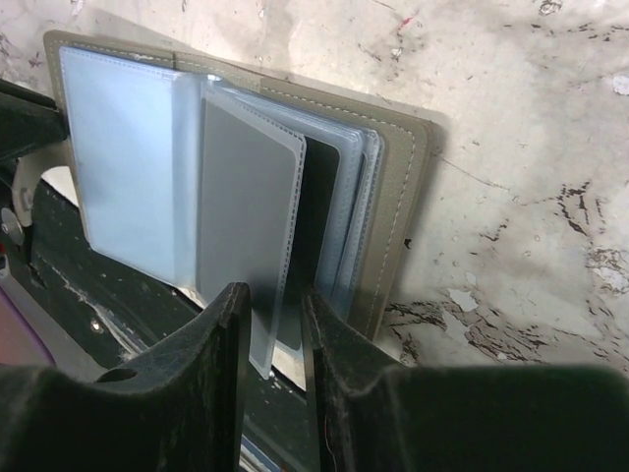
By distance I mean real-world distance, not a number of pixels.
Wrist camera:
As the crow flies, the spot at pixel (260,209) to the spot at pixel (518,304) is 8.2 centimeters.
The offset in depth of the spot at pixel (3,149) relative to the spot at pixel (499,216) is 5.0 centimeters.
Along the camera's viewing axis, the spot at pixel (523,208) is 11.4 centimeters out.
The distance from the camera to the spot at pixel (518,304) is 12.3 centimeters.
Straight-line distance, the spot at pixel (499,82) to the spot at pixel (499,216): 3.5 centimeters.
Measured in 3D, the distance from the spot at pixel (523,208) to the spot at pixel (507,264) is 1.6 centimeters.
